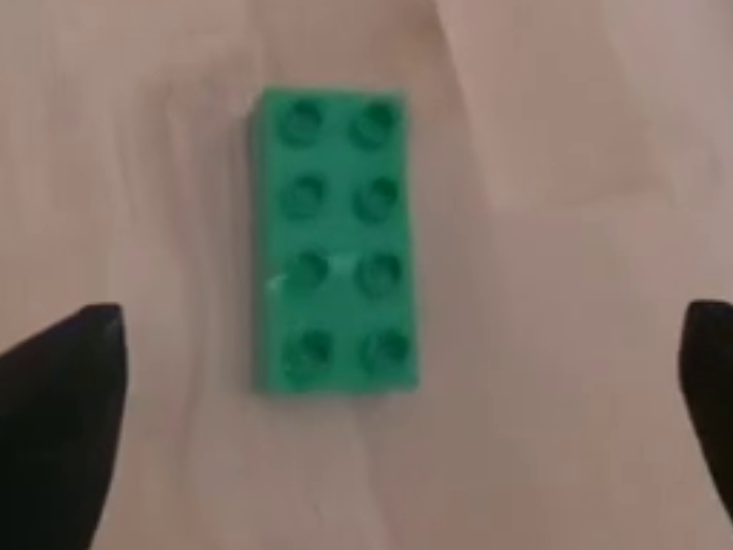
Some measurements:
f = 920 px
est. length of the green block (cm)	5.9
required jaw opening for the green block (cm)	3.0
